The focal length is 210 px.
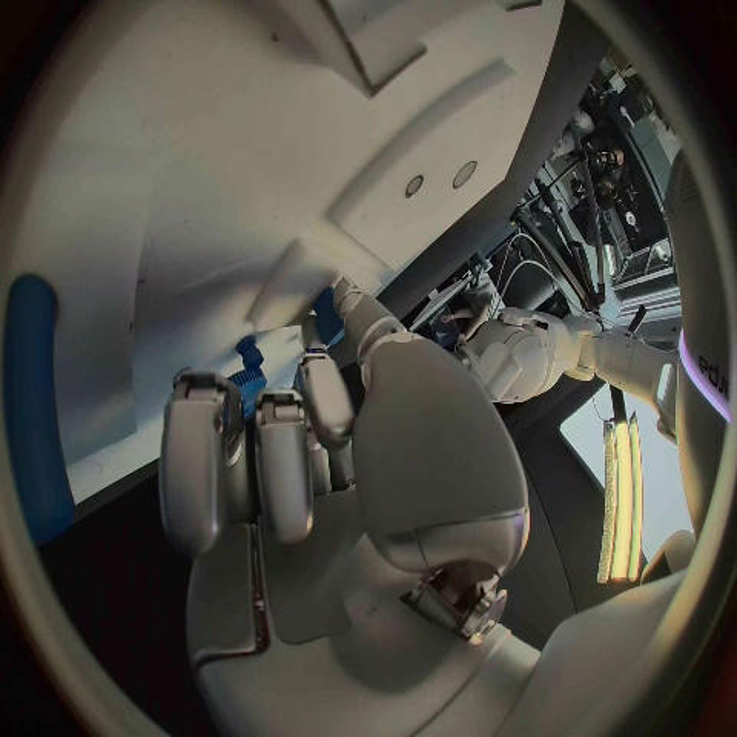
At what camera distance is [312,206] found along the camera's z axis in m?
0.078

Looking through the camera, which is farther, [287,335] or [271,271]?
[287,335]

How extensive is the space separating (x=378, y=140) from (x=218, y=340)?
11.5cm

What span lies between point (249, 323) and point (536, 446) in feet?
8.856

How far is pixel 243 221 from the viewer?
0.198 ft

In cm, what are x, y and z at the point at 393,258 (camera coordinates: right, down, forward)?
(2.6, -7.2, 16.0)

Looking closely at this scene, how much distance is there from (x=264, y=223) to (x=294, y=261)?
2.5cm

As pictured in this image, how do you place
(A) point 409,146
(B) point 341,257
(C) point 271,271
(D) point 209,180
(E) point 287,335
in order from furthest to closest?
(E) point 287,335
(B) point 341,257
(C) point 271,271
(A) point 409,146
(D) point 209,180

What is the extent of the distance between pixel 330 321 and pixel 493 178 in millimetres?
196

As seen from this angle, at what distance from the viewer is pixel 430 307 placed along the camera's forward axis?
4.797 ft

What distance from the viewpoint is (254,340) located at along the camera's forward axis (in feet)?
0.419

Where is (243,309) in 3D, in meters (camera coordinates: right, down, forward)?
(-0.064, -0.026, 0.099)

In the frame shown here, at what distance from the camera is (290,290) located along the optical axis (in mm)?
106

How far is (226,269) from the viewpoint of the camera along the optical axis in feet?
0.232

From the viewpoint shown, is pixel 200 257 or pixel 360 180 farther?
pixel 360 180

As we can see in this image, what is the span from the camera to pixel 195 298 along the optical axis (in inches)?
2.69

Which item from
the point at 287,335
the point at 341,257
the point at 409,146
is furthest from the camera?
the point at 287,335

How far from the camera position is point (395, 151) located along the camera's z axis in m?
0.072

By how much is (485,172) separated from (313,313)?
6.73 inches

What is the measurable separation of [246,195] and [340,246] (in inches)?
2.62

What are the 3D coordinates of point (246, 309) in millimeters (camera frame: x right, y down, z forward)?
(-64, -26, 101)

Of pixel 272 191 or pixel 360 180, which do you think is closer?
pixel 272 191

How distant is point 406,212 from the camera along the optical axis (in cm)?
11.3
